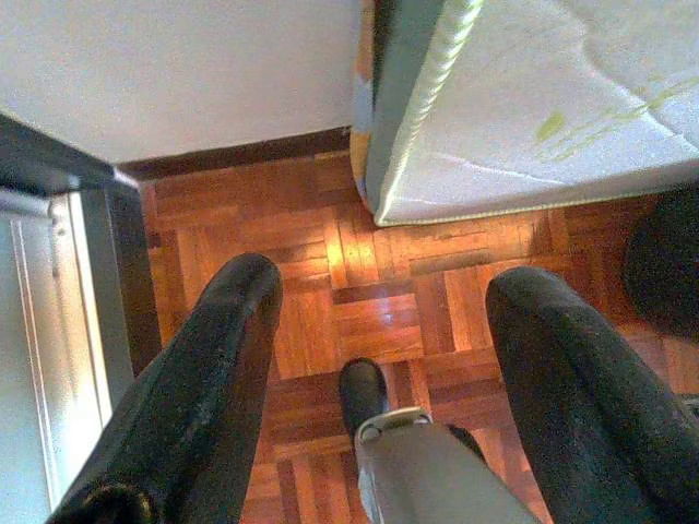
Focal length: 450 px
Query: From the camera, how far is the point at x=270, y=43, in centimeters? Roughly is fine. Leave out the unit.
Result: 36
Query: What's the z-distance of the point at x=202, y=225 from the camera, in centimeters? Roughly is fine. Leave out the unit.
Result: 67
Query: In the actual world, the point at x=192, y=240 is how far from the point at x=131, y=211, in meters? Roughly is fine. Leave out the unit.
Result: 0.09
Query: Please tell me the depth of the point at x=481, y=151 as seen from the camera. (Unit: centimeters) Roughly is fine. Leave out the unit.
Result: 27
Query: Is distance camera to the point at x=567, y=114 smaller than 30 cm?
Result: yep
